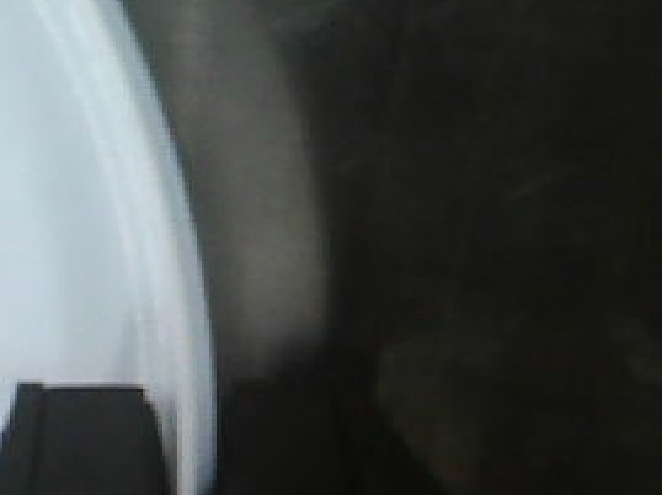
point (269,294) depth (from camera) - 13 cm
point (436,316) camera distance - 13 cm
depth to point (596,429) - 13 cm
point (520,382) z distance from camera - 13 cm
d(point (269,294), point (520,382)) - 3 cm
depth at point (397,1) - 13 cm
